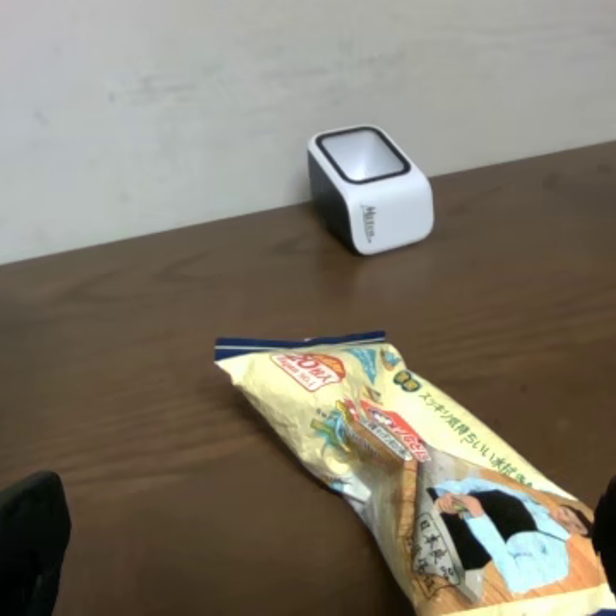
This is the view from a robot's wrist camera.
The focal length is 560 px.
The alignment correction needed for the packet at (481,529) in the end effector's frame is 2.2 inches right and 3.5 inches down.
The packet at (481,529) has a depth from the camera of 8.0 inches.
